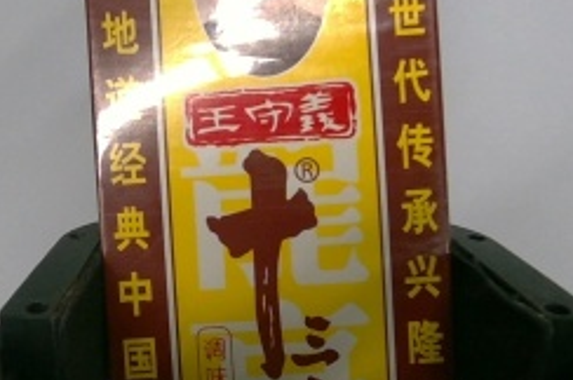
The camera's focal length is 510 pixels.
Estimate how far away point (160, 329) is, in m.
0.078
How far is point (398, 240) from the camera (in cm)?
7.7
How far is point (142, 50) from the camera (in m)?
0.079
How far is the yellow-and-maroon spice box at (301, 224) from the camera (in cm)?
7.8
